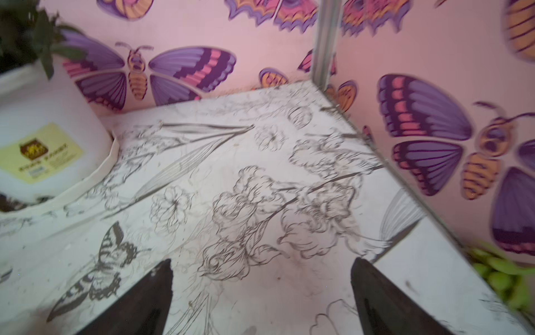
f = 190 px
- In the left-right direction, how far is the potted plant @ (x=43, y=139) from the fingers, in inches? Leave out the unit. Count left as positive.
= 9.7
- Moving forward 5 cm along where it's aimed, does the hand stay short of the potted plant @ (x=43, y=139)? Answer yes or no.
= Yes
